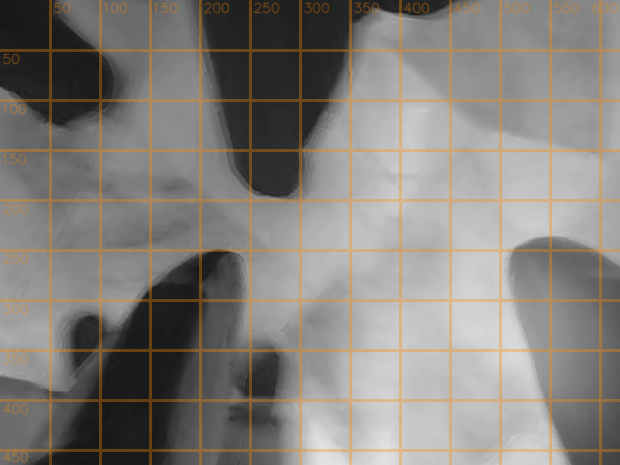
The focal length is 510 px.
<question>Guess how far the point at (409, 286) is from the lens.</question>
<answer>652 mm</answer>
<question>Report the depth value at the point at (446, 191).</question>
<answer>657 mm</answer>
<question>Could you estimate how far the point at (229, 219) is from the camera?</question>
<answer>663 mm</answer>
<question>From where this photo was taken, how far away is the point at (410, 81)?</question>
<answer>667 mm</answer>
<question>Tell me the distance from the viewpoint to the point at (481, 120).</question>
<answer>662 mm</answer>
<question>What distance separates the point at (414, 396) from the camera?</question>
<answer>643 mm</answer>
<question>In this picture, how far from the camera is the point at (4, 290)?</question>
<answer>674 mm</answer>
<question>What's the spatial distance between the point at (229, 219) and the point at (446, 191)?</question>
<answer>284 mm</answer>
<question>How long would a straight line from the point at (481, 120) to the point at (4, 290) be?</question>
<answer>671 mm</answer>
